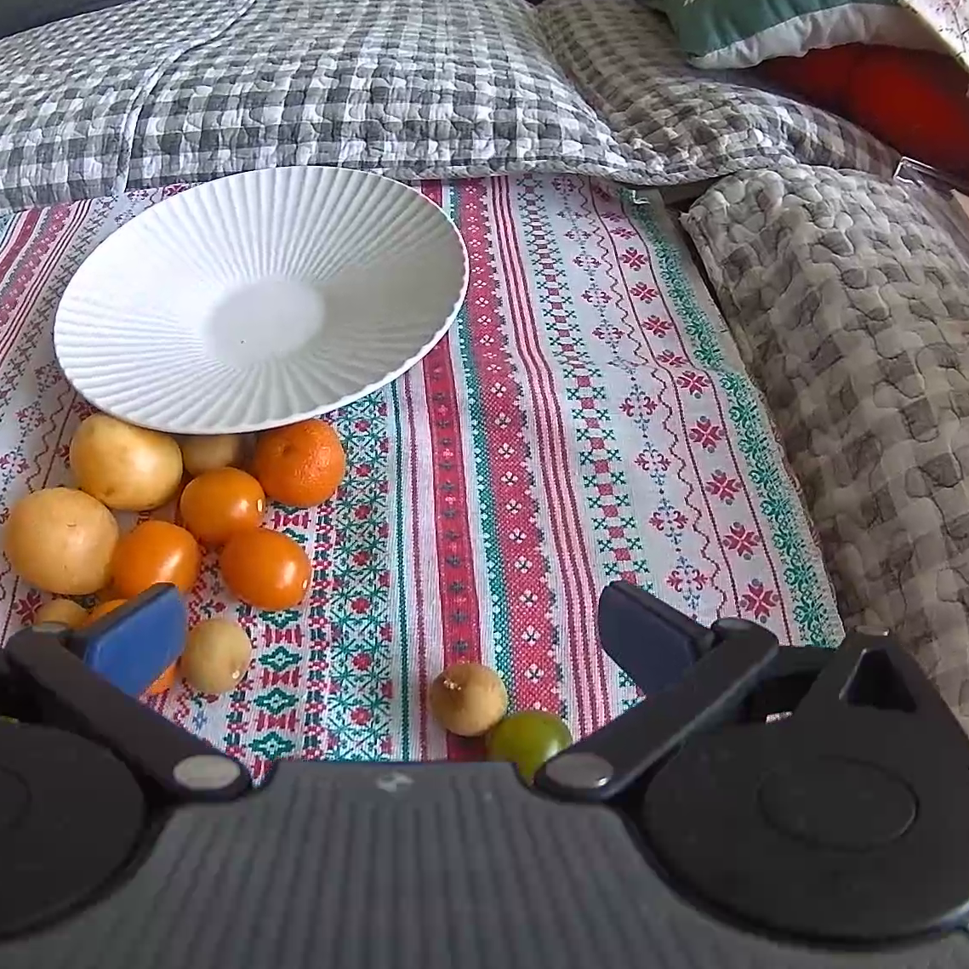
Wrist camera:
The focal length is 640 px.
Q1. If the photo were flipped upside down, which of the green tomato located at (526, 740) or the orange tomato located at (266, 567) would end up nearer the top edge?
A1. the green tomato

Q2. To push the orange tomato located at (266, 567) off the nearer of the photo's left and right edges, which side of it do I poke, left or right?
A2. right

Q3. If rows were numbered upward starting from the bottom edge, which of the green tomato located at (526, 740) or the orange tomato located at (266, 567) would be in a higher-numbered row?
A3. the orange tomato

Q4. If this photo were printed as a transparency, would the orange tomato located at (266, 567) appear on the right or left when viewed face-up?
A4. left

